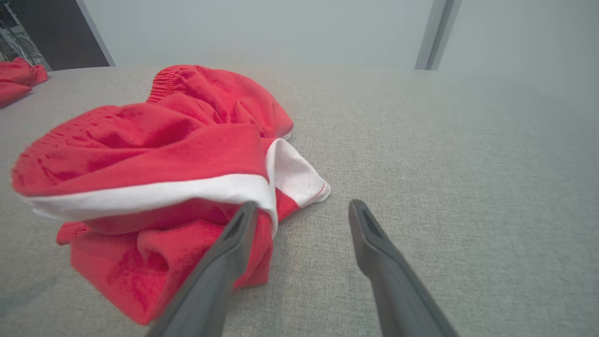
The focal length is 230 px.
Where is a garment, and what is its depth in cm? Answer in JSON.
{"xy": [163, 154], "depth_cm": 10.7}
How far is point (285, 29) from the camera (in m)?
0.605
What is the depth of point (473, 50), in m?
0.579
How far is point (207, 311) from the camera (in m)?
0.061
